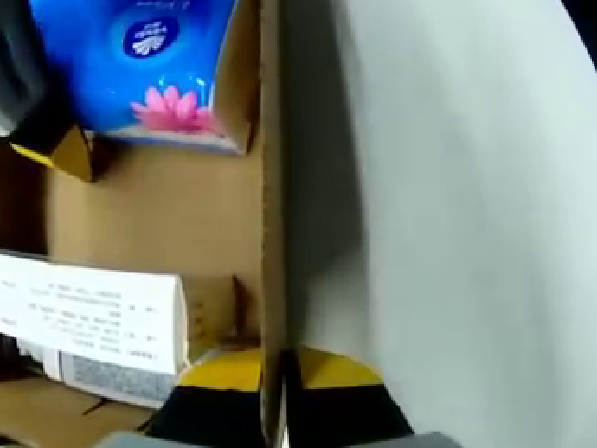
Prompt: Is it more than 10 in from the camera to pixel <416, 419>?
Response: no

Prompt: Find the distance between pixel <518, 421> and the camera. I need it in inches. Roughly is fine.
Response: 6 in

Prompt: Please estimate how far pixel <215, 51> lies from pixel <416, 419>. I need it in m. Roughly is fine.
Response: 0.17 m

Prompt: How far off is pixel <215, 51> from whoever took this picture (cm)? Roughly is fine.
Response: 11 cm

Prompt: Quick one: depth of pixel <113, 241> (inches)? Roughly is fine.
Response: 6 in

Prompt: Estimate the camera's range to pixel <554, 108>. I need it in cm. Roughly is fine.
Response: 16 cm

